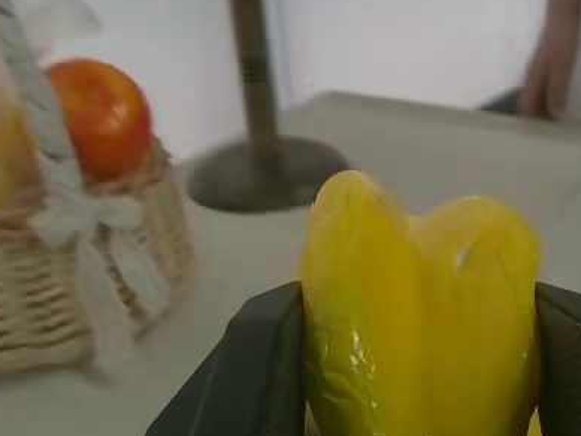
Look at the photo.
does pixel <563, 197> sit closer to the lens than pixel <563, 293> does
A: Yes
B: No
B

How much further from the camera does pixel <54, 226> appear to be than pixel <166, 429>?
A: 27.4 cm
B: 55.7 cm
C: 229.0 cm
D: 112.9 cm
A

What's the as-the-crow-flies distance from pixel <354, 230> to pixel <287, 288>?
1.5 cm

what is distance of pixel <287, 288> to the camera
A: 29.3 cm
B: 16.4 cm
C: 9.2 cm
D: 5.2 cm
C

Can you estimate how far pixel <166, 429> is from pixel <563, 197>?
A: 31.4 cm
B: 52.9 cm
C: 18.6 cm
B

If you stretched a string from pixel <489, 306> straight to pixel <563, 293>, how long would it be?
1.3 cm

Guess how far pixel <354, 230> is from the lens.
A: 12.3 cm
B: 8.7 cm
B

What's the z-distance of pixel <489, 306> from the camera?
A: 7.9 cm
B: 13.9 cm
A

